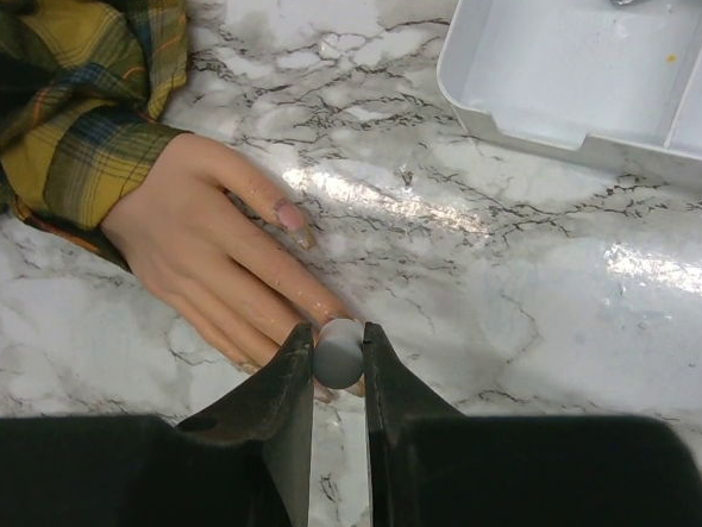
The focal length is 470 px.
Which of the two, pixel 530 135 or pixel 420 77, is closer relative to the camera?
pixel 530 135

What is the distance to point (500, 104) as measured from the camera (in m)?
0.196

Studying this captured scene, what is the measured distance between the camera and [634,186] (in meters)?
0.177

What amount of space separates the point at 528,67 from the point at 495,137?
33 millimetres

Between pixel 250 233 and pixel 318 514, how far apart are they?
139 mm

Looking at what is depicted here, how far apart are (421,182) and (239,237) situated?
0.086m

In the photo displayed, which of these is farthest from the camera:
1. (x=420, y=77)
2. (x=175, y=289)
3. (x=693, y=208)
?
(x=175, y=289)

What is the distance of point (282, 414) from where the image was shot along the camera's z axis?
80mm

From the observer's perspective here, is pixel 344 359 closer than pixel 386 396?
No

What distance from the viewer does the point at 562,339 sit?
0.184 meters

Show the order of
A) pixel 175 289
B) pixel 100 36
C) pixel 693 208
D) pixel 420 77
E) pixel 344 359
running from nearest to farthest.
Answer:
pixel 344 359, pixel 693 208, pixel 420 77, pixel 175 289, pixel 100 36

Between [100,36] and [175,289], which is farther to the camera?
[100,36]

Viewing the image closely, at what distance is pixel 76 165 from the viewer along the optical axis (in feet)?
0.773

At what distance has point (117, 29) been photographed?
0.886 feet

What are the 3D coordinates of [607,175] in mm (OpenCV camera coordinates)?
(101, -35, 181)

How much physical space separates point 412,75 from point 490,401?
14.9cm

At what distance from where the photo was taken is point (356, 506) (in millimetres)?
216

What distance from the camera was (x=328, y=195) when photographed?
0.228m

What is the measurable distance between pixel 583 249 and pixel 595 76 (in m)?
0.068

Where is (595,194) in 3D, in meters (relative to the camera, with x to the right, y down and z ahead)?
(0.097, -0.027, 0.182)

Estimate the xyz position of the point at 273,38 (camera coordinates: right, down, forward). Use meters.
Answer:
(-0.040, -0.117, 0.244)

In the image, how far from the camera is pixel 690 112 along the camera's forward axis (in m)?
0.169

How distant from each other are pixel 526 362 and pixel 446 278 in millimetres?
48
